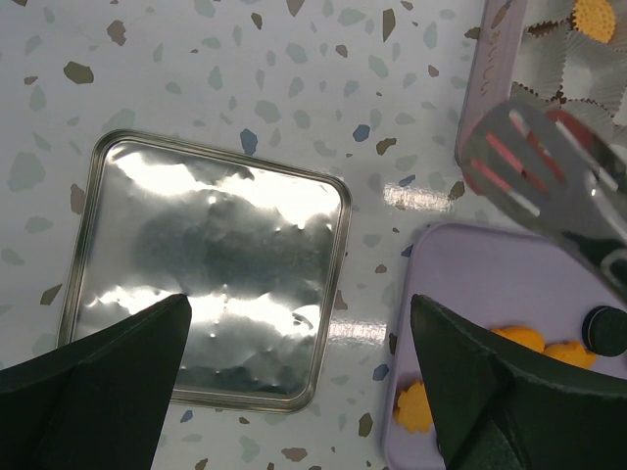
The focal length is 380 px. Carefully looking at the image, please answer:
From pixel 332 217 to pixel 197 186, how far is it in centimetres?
10.4

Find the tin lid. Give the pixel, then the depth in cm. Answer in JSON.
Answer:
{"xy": [211, 264], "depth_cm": 28.3}

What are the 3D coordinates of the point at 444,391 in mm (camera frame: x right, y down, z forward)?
(36, 44, 110)

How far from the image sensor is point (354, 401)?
313mm

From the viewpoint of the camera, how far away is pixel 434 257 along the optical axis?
31.9 cm

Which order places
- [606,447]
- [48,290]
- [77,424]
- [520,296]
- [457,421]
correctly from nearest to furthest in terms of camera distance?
[606,447] → [77,424] → [457,421] → [48,290] → [520,296]

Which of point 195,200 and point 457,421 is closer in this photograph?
point 457,421

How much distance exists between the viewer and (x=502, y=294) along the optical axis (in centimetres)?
33.2

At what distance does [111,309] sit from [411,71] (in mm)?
295

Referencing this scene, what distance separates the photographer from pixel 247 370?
292 millimetres

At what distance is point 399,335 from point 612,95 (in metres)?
0.270

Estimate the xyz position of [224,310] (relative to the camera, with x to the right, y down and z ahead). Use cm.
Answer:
(-7.1, 5.5, 28.7)

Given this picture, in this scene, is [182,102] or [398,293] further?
[398,293]

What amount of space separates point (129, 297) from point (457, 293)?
0.258 m

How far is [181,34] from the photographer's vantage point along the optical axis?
273 mm

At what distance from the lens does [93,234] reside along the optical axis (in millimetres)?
266

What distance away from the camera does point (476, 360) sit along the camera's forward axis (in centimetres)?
8.9

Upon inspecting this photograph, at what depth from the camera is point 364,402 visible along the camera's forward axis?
1.032ft
